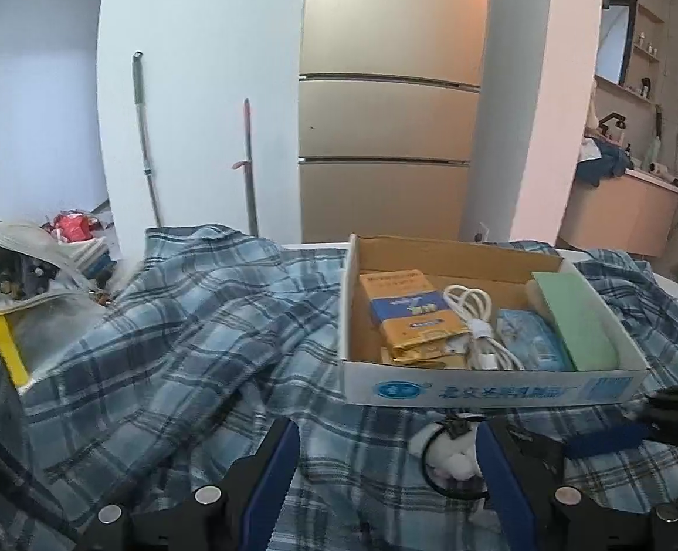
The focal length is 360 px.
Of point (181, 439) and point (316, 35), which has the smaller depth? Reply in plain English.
The closer one is point (181, 439).
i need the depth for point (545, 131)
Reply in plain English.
Around 1053 mm.
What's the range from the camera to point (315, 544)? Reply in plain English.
It's 138 mm away.
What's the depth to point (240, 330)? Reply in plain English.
Depth: 262 mm.
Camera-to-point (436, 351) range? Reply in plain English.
Approximately 226 mm.
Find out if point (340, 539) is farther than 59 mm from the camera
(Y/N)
Y
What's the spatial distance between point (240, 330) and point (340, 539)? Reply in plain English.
Just about 167 mm.
